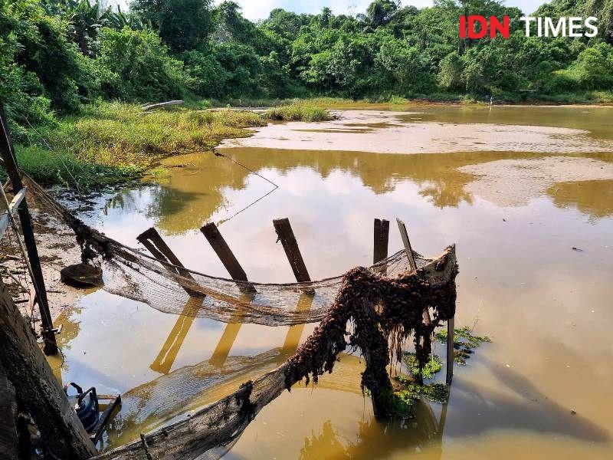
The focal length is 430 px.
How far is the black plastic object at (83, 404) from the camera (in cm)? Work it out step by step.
Opposite edges: (70, 382), (93, 429)
Physical span ≈ 37.2 cm
Span in the image = √((93 − 70)² + (429 − 382)²) = 52 px
Depth = focal length × physical span / span in the image = 430 × 37.2 / 52 = 307.6 cm
